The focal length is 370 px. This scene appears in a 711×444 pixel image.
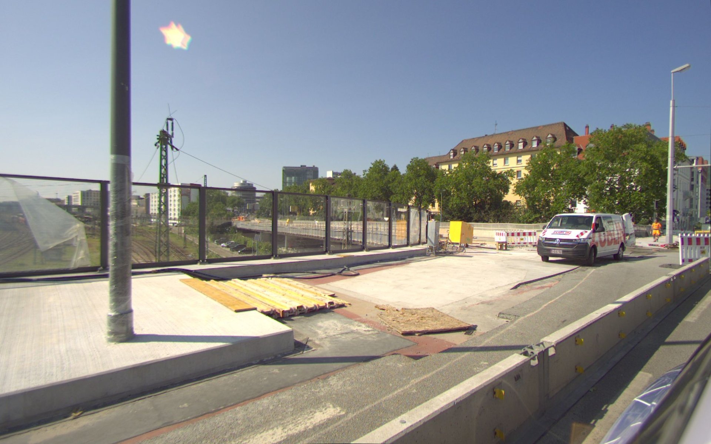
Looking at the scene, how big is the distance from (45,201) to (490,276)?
1035 centimetres

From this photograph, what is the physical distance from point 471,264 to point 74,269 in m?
76.6

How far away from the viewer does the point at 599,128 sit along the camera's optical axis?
188 ft

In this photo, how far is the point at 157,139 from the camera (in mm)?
18642

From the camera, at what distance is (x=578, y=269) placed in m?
12.3

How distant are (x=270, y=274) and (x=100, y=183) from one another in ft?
13.2

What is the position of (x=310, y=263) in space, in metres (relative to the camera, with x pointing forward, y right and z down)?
(10.21, -1.13, 1.23)

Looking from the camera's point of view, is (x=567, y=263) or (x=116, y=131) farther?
(x=567, y=263)

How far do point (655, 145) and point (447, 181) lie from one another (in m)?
34.6

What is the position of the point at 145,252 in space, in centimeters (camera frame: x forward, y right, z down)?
(820, -458, 76)

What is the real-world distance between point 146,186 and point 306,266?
431 centimetres

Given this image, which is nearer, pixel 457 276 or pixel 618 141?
pixel 457 276

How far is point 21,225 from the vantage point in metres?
6.77

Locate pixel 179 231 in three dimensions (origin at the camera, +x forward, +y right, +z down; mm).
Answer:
(8623, -4021, 309)

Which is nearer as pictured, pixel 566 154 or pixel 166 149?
pixel 166 149

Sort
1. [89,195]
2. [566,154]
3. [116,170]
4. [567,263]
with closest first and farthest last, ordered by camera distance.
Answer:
[116,170], [89,195], [567,263], [566,154]

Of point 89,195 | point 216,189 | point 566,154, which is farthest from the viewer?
point 566,154

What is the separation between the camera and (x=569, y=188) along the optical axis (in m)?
59.2

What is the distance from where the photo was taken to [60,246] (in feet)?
23.5

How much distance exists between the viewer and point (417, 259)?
13362 mm

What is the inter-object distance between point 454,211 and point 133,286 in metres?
72.8

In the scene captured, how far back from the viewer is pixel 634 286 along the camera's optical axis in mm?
8407

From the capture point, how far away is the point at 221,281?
24.5 ft
